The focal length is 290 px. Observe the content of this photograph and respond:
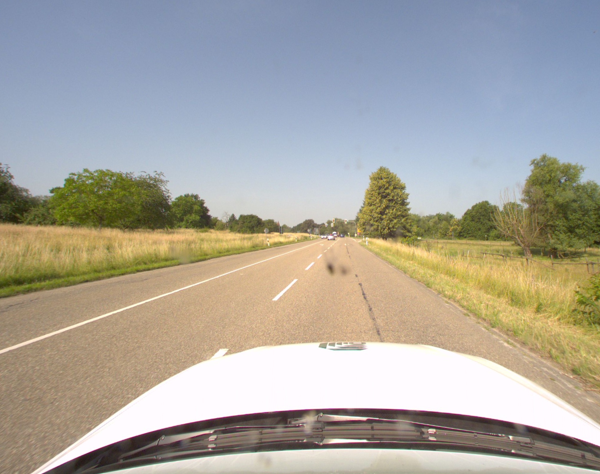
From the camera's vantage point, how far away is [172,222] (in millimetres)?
59456

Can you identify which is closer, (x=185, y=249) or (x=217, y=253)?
(x=185, y=249)

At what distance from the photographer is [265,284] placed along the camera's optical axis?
8.99 m

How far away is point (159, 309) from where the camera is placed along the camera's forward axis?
638 cm

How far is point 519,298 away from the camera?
6659mm

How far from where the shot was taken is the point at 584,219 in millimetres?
39687

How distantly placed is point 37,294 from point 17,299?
0.57 m

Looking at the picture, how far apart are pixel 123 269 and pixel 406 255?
50.0 feet

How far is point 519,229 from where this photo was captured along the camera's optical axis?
143 feet

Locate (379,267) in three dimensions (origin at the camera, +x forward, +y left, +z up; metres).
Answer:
(12.41, -3.58, -1.35)

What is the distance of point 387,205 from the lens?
49530 mm

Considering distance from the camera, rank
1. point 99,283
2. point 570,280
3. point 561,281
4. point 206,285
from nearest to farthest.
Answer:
point 570,280
point 561,281
point 206,285
point 99,283

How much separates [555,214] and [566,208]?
181cm

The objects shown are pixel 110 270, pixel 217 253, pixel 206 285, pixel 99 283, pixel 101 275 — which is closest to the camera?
pixel 206 285

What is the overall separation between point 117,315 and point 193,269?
778cm

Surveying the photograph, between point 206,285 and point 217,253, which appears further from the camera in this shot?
point 217,253

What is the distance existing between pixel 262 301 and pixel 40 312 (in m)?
4.15

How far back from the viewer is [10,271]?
419 inches

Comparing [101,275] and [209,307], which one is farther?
[101,275]

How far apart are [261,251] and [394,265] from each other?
16.5 m

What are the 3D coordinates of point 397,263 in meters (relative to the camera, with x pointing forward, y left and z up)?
(13.14, -4.69, -1.26)

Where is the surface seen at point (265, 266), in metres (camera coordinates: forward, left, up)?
(14.16, 1.51, -1.38)

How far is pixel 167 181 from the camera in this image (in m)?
57.0
